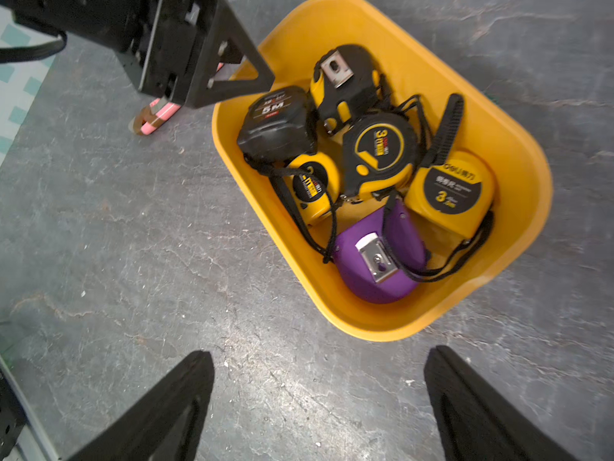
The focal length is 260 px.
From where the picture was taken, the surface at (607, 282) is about 6.8 inches away.
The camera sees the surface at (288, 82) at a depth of 10.4 inches.
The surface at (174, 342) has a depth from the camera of 11.6 inches.
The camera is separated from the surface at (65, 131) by 17.0 inches.
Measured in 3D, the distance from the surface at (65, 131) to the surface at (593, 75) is 26.1 inches.
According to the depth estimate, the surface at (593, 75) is 7.5 inches from the camera.
